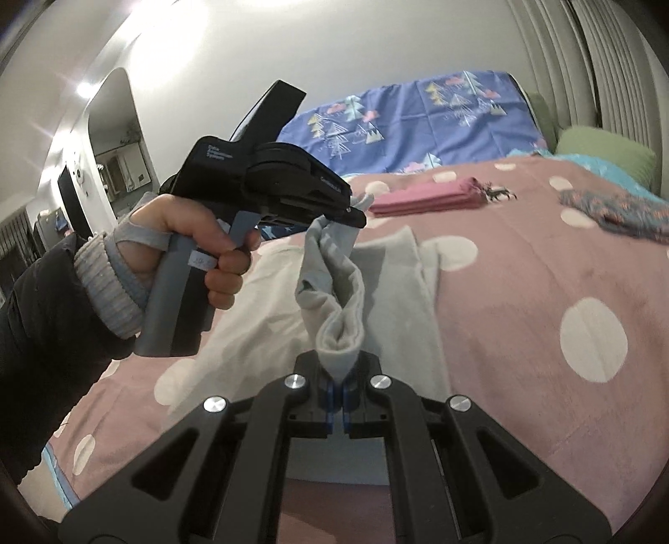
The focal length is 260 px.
Operator: the depth at pixel (155, 155)? Answer in centimeters. No need to be exact.
Robot: around 162 cm
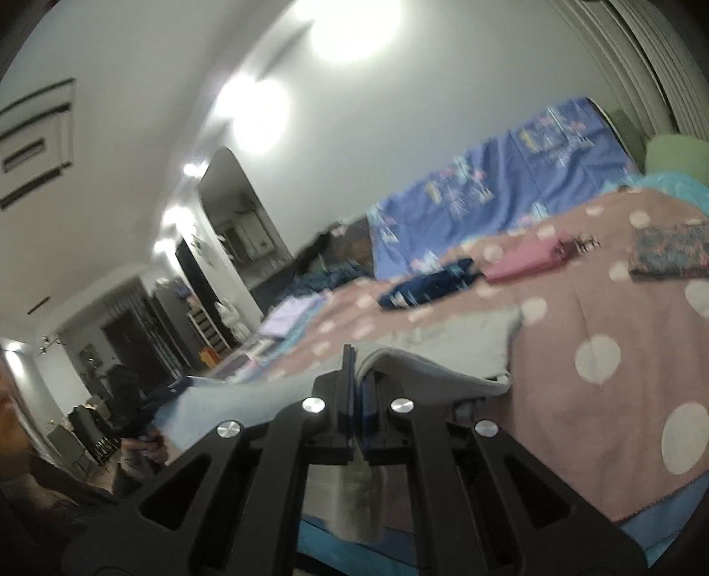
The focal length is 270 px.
Operator: the depth at pixel (387, 103)? Answer in centimeters. No need to be exact.
Robot: around 143 cm
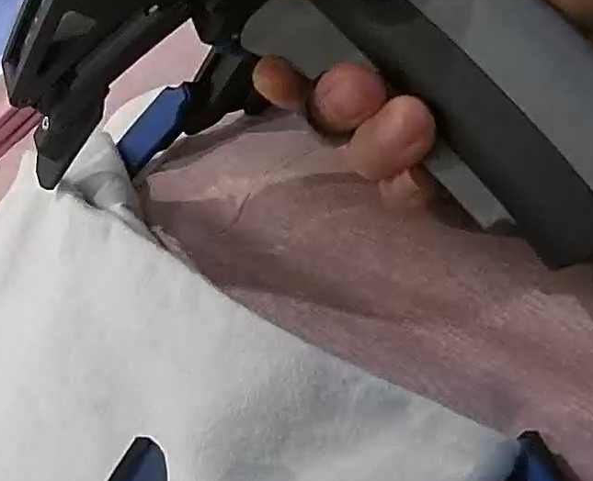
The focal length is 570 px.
Operator: the depth at pixel (199, 372)? Answer in centimeters. No need to be exact.
Robot: around 14 cm
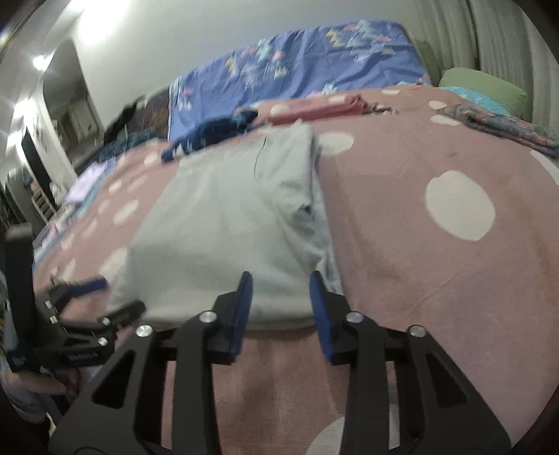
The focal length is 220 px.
Operator: the depth at pixel (166, 128)? Answer in centimeters. No need to be exact.
Robot: around 115 cm
